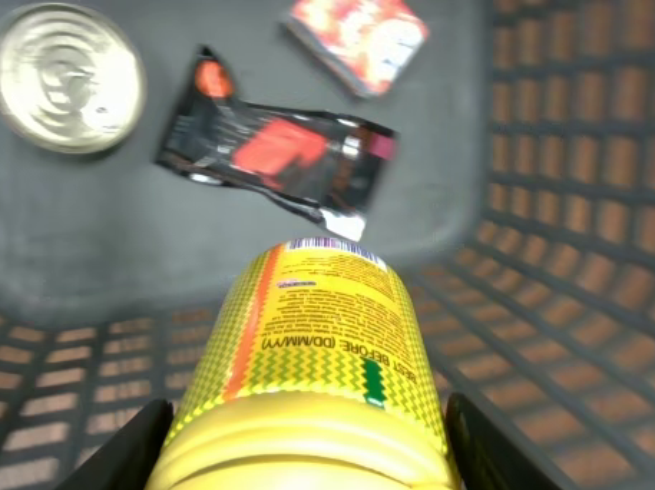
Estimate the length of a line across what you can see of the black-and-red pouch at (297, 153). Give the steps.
Physical size ≈ 13.9 cm
Opposite edges: (176, 103), (375, 186)
Size in pixels = sqrt((375 - 176)^2 + (186 - 103)^2) = 216 px
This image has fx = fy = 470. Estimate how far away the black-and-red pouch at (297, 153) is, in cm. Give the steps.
Depth = focal length * physical size / size in pixels = 470 * 13.9 / 216 = 30.2 cm
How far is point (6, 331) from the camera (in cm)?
27.5
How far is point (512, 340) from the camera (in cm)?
27.2
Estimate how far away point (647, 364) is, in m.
0.228
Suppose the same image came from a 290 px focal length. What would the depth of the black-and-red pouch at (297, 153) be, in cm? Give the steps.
Depth = focal length * physical size / size in pixels = 290 * 13.9 / 216 = 18.7 cm
